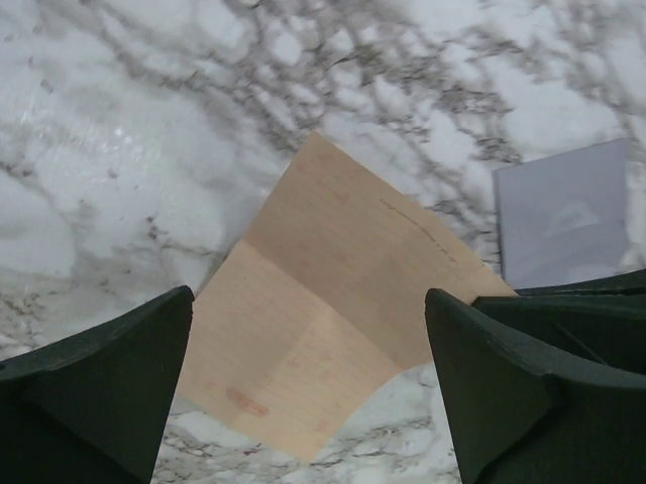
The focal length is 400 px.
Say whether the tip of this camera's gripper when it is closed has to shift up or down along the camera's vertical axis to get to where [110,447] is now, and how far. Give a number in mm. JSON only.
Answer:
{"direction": "down", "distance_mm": 29}

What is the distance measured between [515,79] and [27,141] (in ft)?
1.27

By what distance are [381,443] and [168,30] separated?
0.36 meters

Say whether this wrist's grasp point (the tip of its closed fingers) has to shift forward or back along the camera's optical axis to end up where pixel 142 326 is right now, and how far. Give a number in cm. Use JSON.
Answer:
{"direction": "back", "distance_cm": 4.1}

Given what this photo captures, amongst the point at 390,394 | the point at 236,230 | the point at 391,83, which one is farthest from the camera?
the point at 390,394

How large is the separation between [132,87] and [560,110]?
396 mm

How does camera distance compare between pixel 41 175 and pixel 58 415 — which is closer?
pixel 58 415

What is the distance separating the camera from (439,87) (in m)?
0.33

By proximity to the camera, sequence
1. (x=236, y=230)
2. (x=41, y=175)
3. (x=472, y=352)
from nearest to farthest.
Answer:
(x=472, y=352) < (x=41, y=175) < (x=236, y=230)

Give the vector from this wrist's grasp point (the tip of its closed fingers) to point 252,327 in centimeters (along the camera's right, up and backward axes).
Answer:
(-4.4, -3.7, -12.4)

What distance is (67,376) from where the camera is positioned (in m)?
0.08

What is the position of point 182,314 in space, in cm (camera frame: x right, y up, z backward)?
(-5.1, -2.4, -13.8)

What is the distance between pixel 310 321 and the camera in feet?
0.92

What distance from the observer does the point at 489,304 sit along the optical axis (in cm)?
19.7

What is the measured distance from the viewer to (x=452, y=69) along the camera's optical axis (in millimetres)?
333

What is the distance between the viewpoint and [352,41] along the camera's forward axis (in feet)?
0.95

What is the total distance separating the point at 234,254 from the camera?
0.27 metres

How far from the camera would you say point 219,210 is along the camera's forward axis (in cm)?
26.2

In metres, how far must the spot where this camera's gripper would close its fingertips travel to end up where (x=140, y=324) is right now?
0.06

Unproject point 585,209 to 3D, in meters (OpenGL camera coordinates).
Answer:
(0.293, 0.043, -0.443)

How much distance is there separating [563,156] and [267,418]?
0.39 metres

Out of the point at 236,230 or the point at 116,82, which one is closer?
the point at 116,82

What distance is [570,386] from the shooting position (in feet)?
0.20

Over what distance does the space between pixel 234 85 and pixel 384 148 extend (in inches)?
4.83

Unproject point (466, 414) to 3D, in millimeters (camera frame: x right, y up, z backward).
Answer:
(38, -46, -107)

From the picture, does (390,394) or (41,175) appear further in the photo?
(390,394)

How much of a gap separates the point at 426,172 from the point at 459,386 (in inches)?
9.81
